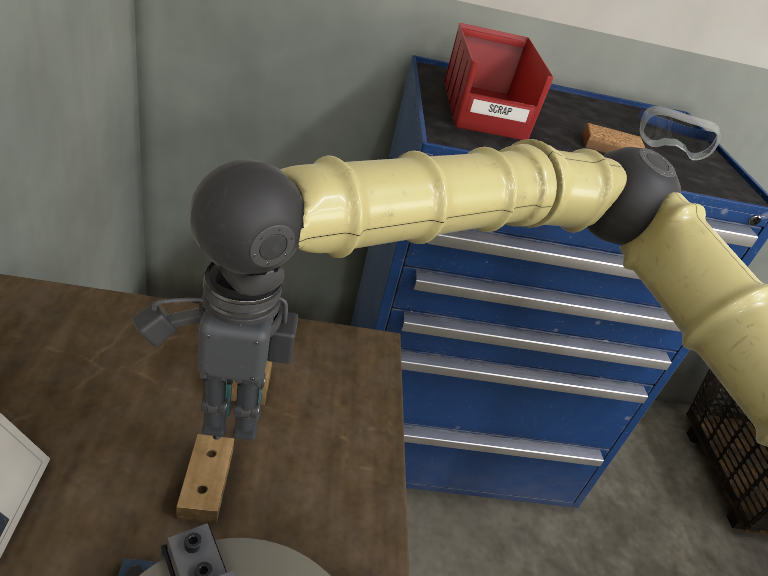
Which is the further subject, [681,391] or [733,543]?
[681,391]

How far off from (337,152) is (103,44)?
1.864 feet

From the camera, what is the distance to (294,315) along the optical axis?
1.804 ft

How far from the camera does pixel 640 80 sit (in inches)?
56.64

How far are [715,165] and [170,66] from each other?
1.202 meters

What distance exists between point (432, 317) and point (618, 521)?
0.909m

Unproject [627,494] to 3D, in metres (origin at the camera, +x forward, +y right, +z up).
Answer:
(1.783, 0.702, -0.595)

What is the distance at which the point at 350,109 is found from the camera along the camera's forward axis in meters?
1.479

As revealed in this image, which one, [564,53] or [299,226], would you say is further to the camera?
[564,53]

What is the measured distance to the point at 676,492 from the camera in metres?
1.826

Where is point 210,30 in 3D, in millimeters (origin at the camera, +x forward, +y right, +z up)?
(1366, -383, 568)

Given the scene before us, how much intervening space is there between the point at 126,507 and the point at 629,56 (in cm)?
135.5

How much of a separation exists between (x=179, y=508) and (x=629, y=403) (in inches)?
44.79

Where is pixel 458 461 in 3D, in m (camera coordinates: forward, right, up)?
(1.577, 0.190, -0.442)

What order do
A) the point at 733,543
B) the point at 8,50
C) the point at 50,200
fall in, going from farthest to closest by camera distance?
1. the point at 733,543
2. the point at 50,200
3. the point at 8,50

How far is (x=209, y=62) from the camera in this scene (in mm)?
1409

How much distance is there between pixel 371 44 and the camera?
138.6cm

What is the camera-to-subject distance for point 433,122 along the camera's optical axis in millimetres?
1141

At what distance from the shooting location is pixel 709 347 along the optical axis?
2.061 ft

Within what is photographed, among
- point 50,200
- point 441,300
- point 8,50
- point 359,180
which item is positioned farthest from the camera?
point 441,300

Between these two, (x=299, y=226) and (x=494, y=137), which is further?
(x=494, y=137)

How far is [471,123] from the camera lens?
3.729 feet

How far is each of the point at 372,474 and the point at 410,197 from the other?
13.70 inches
